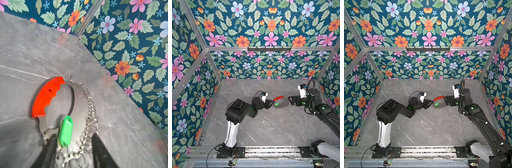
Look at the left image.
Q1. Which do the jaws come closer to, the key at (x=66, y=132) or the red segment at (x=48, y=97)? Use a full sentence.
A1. From the fingertips, the nearer of the key at (x=66, y=132) and the red segment at (x=48, y=97) is the key.

